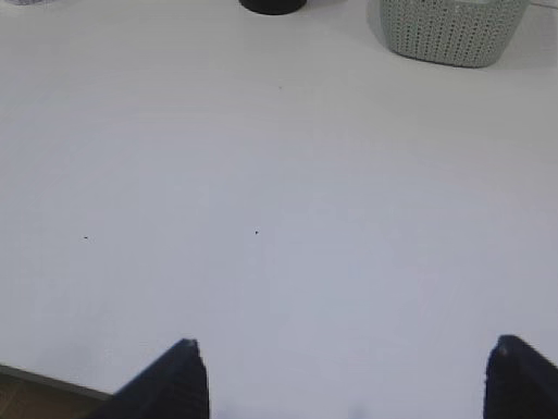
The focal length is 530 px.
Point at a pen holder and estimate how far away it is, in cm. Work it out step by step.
Location: (462, 33)
Edge pixels: (384, 33), (512, 33)
Apparent size = 512 − 384 = 128 px
True size ≈ 12.7 cm
Depth = focal length × true size / apparent size = 530 × 12.7 / 128 = 52.6 cm
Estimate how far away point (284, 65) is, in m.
0.539
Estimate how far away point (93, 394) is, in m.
0.331
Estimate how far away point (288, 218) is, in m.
0.418
